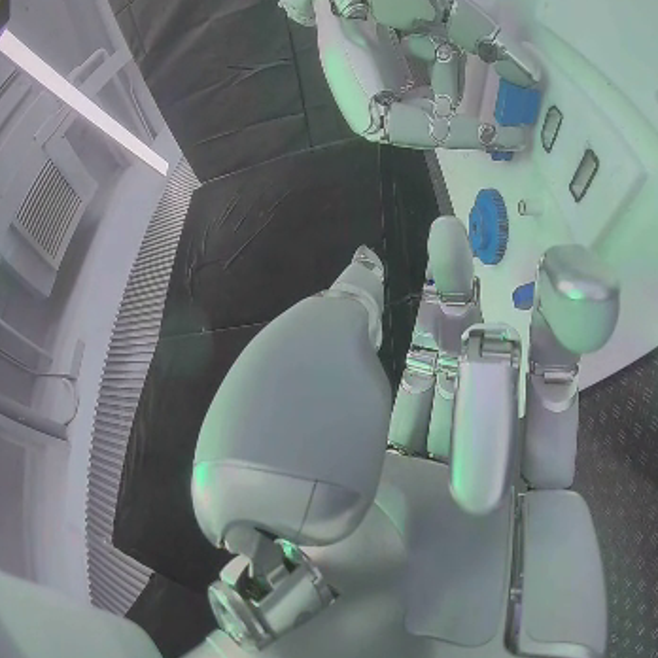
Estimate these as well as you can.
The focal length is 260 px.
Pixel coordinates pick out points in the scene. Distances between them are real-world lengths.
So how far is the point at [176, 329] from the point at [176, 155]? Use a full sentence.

A string stretched from the point at [176, 329] to the point at [176, 155] would measure 130.9 cm.

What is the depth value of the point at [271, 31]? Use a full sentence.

The photo places the point at [271, 31] at a depth of 75.1 cm.

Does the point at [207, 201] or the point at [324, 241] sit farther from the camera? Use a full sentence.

From the camera's viewpoint, the farther of the point at [207, 201] and the point at [324, 241] is the point at [207, 201].

